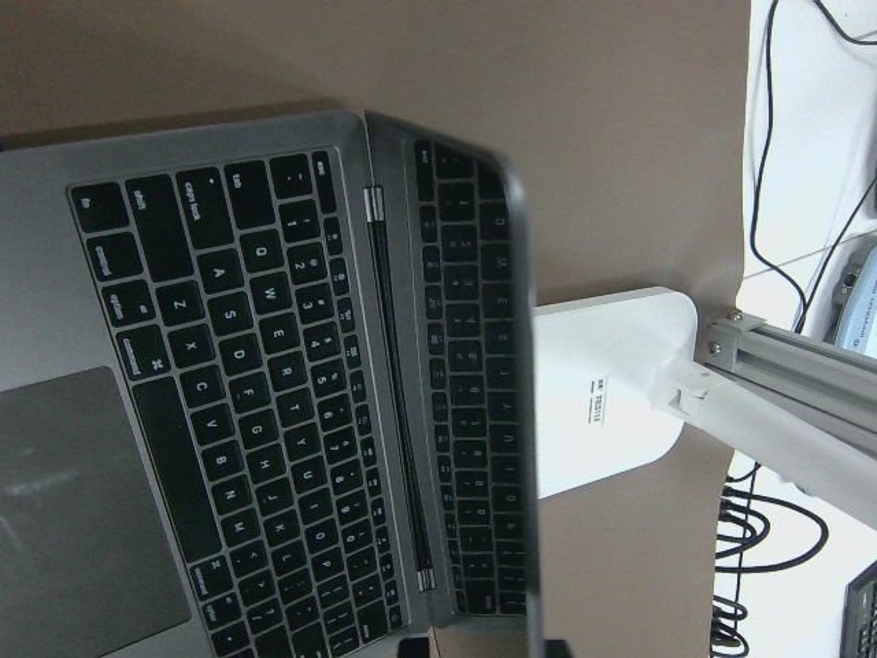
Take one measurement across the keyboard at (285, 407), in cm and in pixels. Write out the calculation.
Actual span ≈ 10.4 cm
Edge pixels: (142, 430), (369, 395)
Span in pixels = √((369 - 142)² + (430 - 395)²) = 230 px
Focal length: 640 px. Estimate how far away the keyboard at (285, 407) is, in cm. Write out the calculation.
Distance = focal length × actual span / span in pixels = 640 × 10.4 / 230 = 28.9 cm
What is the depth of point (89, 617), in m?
0.285
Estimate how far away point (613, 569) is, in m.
0.471
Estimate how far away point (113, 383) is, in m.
0.263
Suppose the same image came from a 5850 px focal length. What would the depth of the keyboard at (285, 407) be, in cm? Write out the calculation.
Distance = focal length × actual span / span in pixels = 5850 × 10.4 / 230 = 264.5 cm
